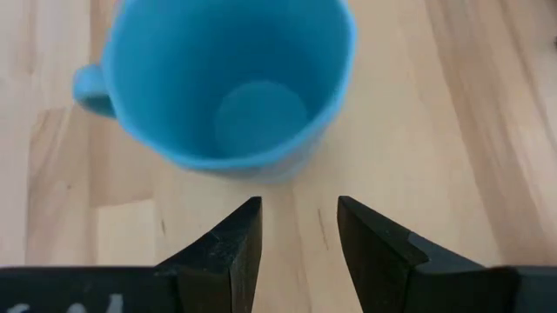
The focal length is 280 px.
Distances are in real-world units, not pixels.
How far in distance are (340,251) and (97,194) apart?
0.17m

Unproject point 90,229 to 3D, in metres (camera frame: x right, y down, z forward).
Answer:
(-0.123, 0.048, 0.186)

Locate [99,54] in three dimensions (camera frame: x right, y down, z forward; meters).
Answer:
(-0.136, -0.080, 0.216)

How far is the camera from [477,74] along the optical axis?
186 millimetres

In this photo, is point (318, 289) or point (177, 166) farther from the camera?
point (177, 166)

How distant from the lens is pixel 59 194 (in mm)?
193

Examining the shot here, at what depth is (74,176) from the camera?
19.5 cm

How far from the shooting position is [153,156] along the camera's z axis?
0.636 feet

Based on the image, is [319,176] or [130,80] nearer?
[130,80]

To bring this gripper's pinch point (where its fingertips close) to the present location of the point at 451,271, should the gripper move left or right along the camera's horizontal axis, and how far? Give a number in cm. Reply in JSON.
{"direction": "right", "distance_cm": 2.0}

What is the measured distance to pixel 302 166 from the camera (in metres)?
0.18

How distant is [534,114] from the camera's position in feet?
0.58

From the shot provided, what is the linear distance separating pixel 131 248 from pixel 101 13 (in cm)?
18.6

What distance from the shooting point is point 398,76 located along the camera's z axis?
7.52 inches

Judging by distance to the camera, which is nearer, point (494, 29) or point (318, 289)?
point (318, 289)

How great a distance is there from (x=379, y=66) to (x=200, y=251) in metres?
0.18

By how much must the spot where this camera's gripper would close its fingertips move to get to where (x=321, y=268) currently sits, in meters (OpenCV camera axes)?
(0.017, 0.047, 0.059)

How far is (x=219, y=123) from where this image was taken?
0.624 ft

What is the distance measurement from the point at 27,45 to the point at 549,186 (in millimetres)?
381

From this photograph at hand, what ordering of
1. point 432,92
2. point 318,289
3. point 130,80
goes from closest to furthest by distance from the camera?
1. point 130,80
2. point 318,289
3. point 432,92

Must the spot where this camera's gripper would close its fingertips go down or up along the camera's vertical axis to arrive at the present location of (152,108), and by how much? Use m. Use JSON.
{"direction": "up", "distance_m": 0.039}

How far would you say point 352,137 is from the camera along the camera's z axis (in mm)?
184

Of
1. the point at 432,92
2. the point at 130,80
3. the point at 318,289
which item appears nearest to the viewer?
the point at 130,80

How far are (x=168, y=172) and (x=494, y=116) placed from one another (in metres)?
0.22

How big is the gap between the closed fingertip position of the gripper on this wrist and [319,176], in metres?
0.07

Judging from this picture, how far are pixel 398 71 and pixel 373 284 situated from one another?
160mm

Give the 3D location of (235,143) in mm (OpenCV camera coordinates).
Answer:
(-27, -10, 187)
